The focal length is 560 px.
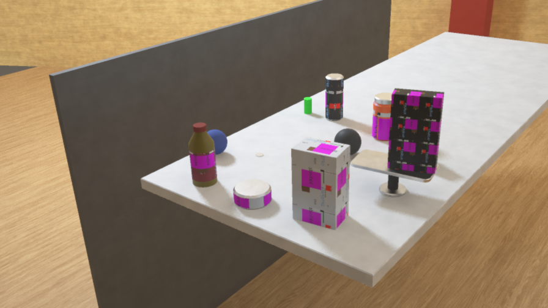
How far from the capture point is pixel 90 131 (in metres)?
1.575

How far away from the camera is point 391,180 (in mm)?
1249

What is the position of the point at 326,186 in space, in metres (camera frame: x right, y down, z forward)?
(0.103, 0.063, 1.100)

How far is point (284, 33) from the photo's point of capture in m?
2.164

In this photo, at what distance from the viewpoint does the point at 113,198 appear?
169.9 centimetres

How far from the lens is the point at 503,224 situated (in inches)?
107.44

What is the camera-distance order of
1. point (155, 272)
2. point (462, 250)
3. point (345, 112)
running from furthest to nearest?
point (462, 250)
point (155, 272)
point (345, 112)

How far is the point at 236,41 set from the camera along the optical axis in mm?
1959

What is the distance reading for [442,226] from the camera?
107.58 inches

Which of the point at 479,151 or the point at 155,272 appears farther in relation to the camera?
the point at 155,272

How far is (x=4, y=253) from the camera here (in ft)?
8.681

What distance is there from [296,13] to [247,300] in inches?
46.28

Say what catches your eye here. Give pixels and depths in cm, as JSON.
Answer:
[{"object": "ball", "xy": [349, 139], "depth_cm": 140.5}, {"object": "jar", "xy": [381, 116], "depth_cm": 148.9}, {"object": "can", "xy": [252, 194], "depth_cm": 120.7}, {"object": "box", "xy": [320, 182], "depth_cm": 110.3}]

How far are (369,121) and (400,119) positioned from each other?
493 millimetres

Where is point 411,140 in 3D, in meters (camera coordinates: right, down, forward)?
(0.290, -0.029, 1.177)

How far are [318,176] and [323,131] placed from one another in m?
0.517

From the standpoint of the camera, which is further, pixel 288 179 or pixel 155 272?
pixel 155 272

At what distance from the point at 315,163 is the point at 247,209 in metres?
0.213
